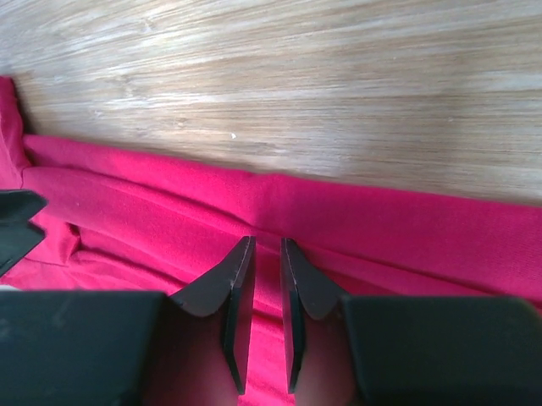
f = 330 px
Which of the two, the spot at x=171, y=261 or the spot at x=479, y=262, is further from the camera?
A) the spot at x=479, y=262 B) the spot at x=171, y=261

B

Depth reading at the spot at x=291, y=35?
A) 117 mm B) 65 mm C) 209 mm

A

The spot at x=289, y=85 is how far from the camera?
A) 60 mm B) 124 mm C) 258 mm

B

